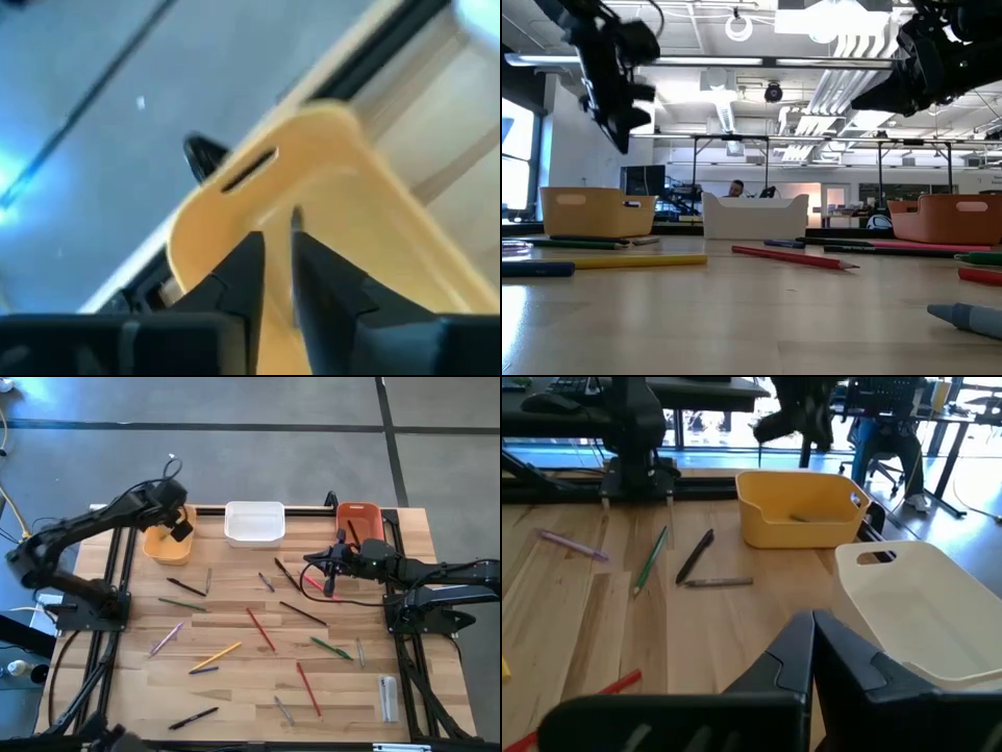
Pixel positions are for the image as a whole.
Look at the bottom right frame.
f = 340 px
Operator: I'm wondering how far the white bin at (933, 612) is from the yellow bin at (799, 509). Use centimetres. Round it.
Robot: ~30 cm
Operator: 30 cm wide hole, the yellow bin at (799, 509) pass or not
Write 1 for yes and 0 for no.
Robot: 1
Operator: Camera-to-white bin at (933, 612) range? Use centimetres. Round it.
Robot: ~42 cm
